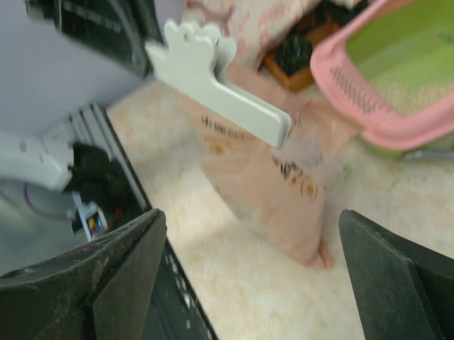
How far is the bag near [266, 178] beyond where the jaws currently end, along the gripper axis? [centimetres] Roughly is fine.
14 cm

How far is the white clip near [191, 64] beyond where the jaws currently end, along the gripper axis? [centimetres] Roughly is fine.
8 cm

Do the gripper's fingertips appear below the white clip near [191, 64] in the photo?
yes

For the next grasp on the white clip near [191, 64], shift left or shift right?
left

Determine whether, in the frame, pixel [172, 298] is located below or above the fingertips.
below

